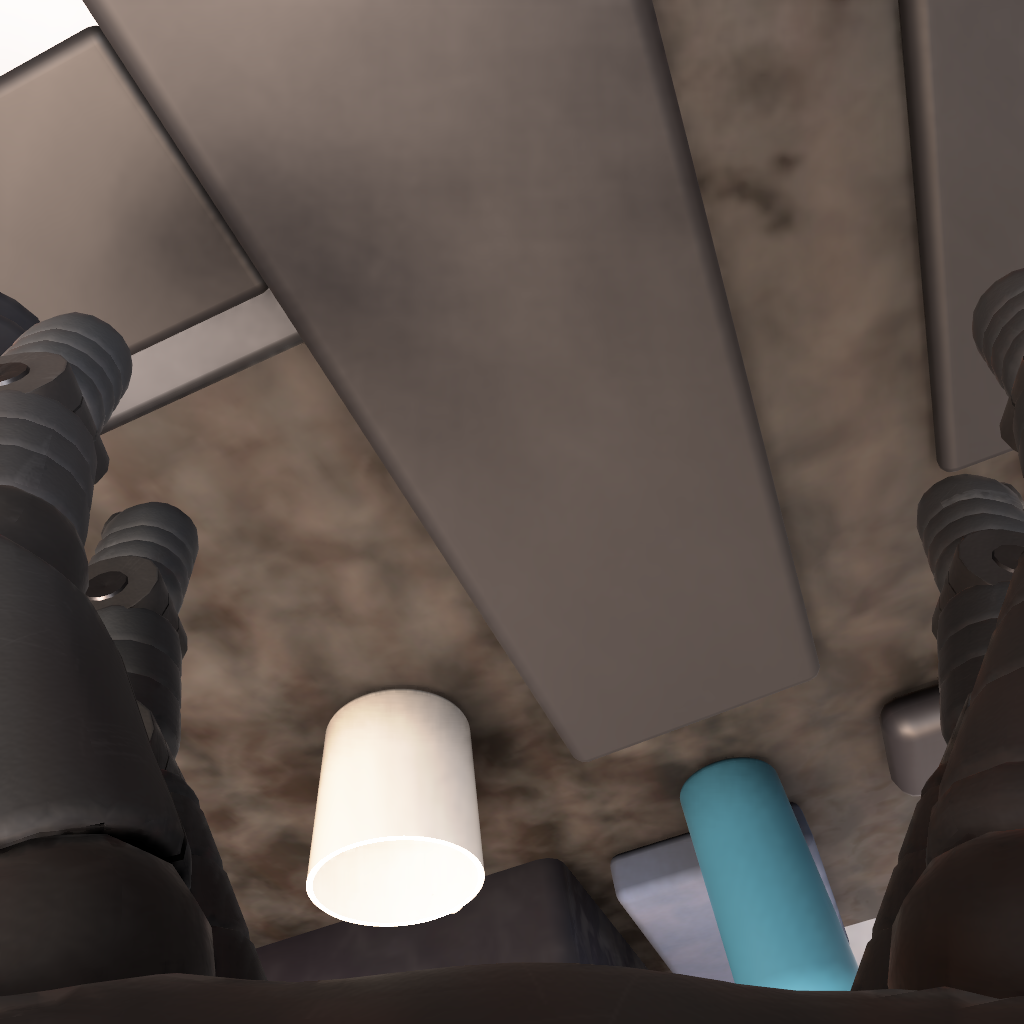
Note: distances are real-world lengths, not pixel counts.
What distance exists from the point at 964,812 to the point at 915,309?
32.0cm

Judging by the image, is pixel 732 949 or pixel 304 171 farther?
pixel 732 949

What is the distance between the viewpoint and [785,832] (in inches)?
18.21

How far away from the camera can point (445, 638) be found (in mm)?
411

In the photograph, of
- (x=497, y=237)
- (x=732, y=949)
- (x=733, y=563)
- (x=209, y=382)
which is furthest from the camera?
(x=732, y=949)

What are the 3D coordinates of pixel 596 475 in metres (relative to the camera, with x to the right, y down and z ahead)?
(0.036, -0.015, 0.330)

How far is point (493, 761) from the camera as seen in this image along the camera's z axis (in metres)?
0.481

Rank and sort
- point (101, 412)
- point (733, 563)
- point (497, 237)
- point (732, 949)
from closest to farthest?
point (101, 412)
point (497, 237)
point (733, 563)
point (732, 949)

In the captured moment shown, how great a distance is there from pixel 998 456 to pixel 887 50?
0.200 meters

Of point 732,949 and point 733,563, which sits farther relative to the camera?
point 732,949

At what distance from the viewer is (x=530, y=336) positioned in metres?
0.288

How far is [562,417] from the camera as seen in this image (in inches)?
12.23

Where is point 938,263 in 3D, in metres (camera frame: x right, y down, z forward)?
(0.161, -0.094, 0.297)

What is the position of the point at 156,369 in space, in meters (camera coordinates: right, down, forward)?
(-0.135, -0.054, 0.298)

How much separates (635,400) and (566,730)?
0.205m

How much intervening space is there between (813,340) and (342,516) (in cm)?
21.6

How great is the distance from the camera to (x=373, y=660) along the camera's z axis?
1.362 ft

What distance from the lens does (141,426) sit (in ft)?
1.041

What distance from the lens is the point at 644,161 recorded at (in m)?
0.256

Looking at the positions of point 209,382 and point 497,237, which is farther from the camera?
point 209,382

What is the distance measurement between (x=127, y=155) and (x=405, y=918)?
1.207 feet

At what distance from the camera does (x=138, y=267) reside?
270 mm

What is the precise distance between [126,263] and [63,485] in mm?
213
